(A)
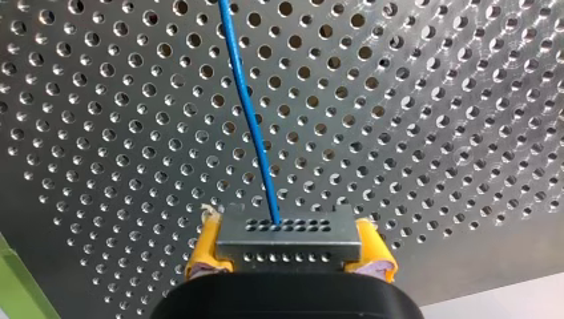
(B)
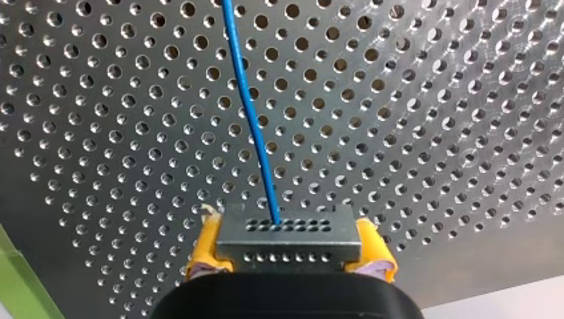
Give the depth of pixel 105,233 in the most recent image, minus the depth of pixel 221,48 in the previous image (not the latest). 5.7 centimeters
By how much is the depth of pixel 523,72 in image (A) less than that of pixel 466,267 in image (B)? 6.3 centimeters
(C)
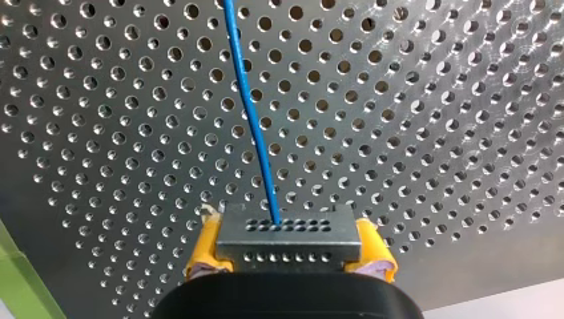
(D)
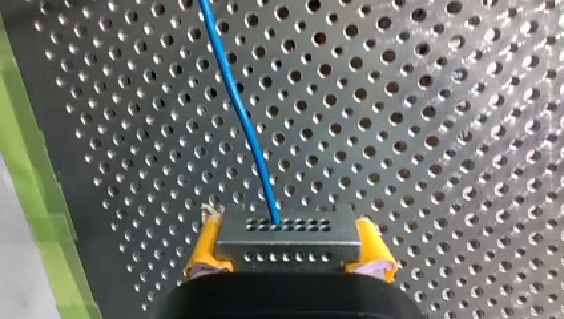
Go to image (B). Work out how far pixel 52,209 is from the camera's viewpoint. 30.2 centimeters
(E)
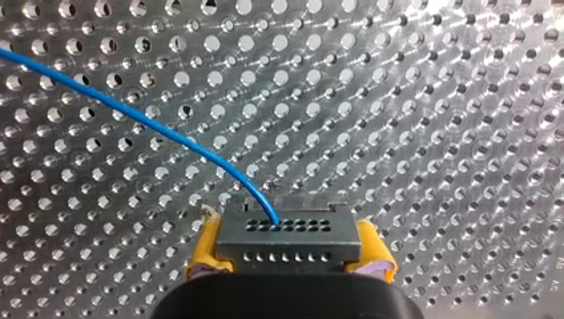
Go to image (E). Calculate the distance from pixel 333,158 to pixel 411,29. 9.0 centimeters
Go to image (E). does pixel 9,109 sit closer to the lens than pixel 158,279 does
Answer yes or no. yes
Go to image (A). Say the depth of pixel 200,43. 25.5 centimeters
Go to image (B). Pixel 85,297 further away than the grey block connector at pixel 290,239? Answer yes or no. yes
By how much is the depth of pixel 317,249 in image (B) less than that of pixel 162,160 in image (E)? 15.1 centimeters
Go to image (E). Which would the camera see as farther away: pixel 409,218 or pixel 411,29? pixel 409,218
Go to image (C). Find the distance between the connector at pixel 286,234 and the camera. 11.2 centimeters
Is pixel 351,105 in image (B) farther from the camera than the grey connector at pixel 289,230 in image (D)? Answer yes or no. yes
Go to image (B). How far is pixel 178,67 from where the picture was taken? 25.9 centimeters
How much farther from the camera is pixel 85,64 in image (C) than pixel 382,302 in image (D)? 18.1 centimeters
